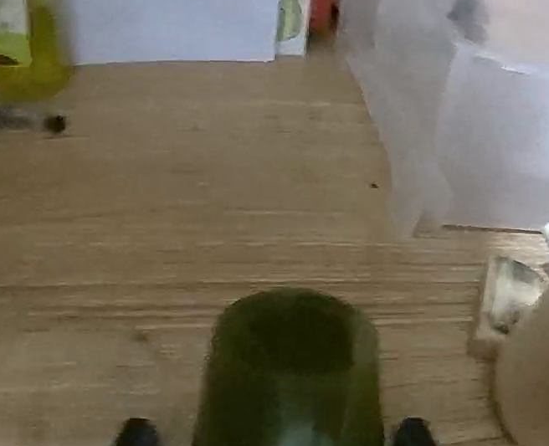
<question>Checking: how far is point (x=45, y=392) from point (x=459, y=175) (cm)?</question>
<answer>14.8</answer>
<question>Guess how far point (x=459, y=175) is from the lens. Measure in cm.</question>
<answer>16.9</answer>
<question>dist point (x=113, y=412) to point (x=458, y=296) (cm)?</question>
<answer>11.7</answer>
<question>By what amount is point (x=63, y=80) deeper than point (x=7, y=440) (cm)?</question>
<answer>14.5</answer>
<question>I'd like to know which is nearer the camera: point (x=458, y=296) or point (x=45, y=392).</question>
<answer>point (x=45, y=392)</answer>
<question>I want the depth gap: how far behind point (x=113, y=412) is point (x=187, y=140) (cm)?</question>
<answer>9.8</answer>
